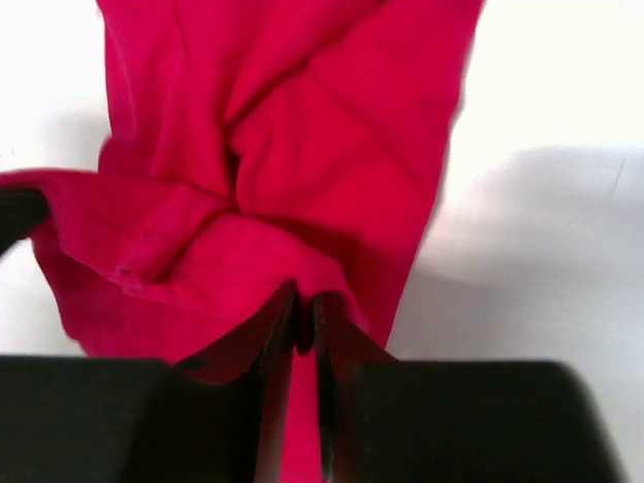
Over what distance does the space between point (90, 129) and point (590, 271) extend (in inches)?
11.41

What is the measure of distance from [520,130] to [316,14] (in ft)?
0.301

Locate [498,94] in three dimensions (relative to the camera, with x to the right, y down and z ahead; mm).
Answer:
(68, -57, 155)

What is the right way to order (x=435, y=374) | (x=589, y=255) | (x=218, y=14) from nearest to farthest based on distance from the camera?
(x=435, y=374) → (x=589, y=255) → (x=218, y=14)

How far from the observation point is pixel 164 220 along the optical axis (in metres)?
0.190

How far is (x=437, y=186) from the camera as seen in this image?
0.165m

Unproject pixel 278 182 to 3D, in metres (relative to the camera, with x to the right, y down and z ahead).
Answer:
(-0.020, -0.028, 0.189)

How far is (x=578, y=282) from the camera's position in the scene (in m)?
0.155

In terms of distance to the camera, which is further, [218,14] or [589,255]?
[218,14]

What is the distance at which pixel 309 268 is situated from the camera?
15.2 centimetres

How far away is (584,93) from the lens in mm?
143

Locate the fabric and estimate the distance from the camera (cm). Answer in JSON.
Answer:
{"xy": [270, 189], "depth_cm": 19.1}

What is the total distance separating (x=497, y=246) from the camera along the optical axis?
0.166 metres

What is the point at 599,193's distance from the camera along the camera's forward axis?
0.147 metres

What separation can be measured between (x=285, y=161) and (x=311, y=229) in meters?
0.033

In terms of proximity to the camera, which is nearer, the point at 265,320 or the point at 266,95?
the point at 265,320

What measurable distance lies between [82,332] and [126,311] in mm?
35

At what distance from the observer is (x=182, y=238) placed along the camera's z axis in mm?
190
